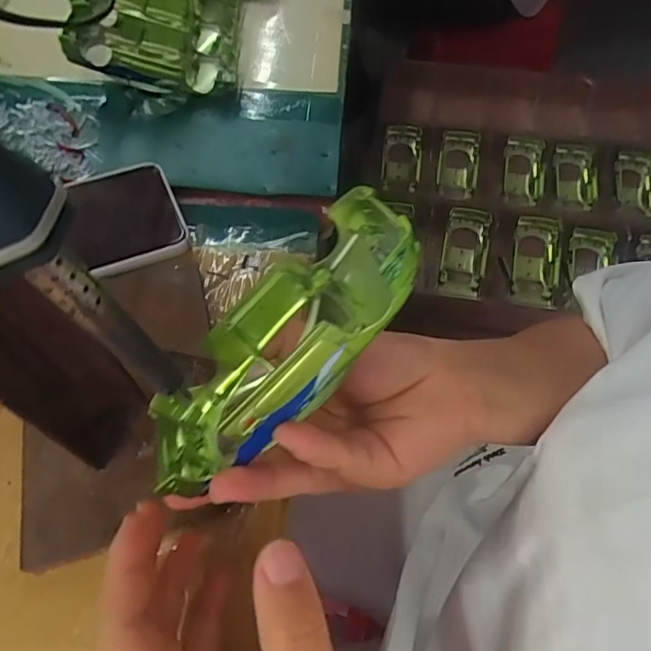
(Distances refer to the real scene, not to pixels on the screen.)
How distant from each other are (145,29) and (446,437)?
39.6cm

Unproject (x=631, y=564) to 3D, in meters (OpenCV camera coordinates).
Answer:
(0.104, 0.081, 0.169)

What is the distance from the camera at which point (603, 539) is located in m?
0.179

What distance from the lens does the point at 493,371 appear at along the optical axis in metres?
0.243

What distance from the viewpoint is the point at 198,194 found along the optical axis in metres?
0.347

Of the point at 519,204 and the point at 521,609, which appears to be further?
the point at 519,204

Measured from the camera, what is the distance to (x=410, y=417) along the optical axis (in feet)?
0.690

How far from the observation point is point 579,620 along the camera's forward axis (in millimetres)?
178

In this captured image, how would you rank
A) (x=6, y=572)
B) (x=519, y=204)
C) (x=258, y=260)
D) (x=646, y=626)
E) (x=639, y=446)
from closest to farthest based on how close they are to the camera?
(x=646, y=626), (x=639, y=446), (x=6, y=572), (x=258, y=260), (x=519, y=204)

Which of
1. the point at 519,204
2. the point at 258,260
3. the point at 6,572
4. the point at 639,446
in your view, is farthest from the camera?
the point at 519,204

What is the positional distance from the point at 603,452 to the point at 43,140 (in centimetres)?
41.3

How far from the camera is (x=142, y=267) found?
29.9 cm

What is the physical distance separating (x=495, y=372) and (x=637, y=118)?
81.9cm

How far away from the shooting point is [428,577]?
0.349 meters

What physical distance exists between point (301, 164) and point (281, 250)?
0.081 meters

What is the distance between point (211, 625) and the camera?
0.676 ft

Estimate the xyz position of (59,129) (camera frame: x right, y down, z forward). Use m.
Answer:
(-0.203, -0.149, 0.379)

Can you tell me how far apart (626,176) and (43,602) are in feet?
2.571

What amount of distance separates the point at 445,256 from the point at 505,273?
7.6 cm

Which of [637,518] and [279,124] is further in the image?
[279,124]

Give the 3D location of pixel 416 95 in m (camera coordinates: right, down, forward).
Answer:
(0.139, -0.351, 0.759)

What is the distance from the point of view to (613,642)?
0.166m
